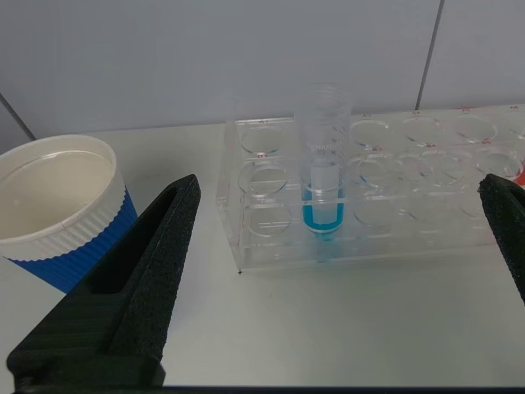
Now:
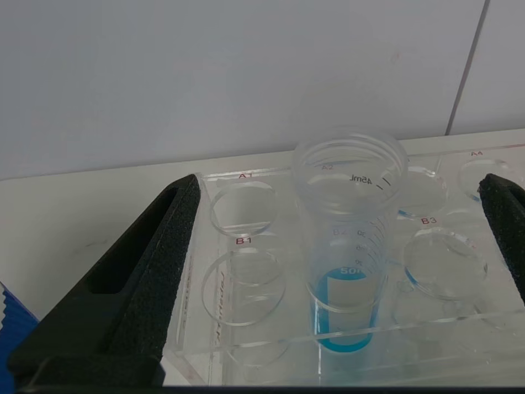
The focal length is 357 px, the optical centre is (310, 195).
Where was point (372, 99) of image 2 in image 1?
[357, 79]
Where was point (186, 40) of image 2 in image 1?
[226, 30]
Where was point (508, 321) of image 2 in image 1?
[432, 224]
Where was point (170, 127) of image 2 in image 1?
[208, 93]
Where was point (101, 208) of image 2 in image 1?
[156, 149]
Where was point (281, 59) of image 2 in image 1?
[292, 46]
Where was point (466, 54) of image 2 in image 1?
[426, 49]
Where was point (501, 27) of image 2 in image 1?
[451, 30]
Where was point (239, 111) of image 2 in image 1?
[259, 83]
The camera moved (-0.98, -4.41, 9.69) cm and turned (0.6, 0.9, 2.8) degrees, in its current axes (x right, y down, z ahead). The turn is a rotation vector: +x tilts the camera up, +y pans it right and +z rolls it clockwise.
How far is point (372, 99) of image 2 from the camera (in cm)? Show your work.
Match in image 1: (357, 79)
Lens distortion: small
With the camera's turn undone = (357, 79) rotated by (-0.6, -0.9, -2.8) degrees = (346, 81)
Shift in x = 346 - 372 = -26 px
Pixels from centre = 346 - 310 = 36 px
Depth = (focal length · move right - pixels from centre · move ahead) / shift = (357 · (-0.98) - 36 · 9.69) / (-26) = (-349.86 - 348.84) / (-26) = -698.7 / (-26) = 26.9 cm
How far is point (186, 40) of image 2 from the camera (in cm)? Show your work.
Match in image 1: (226, 30)
Lens distortion: small
With the camera's turn undone = (226, 30) rotated by (-0.6, -0.9, -2.8) degrees = (213, 38)
Shift in x = 213 - 186 = 27 px
Pixels from centre = 213 - 310 = -97 px
Depth = (focal length · move right - pixels from centre · move ahead) / shift = (357 · (-0.98) - (-97) · 9.69) / 27 = (-349.86 - (-939.93)) / 27 = 590.07 / 27 = 21.9 cm
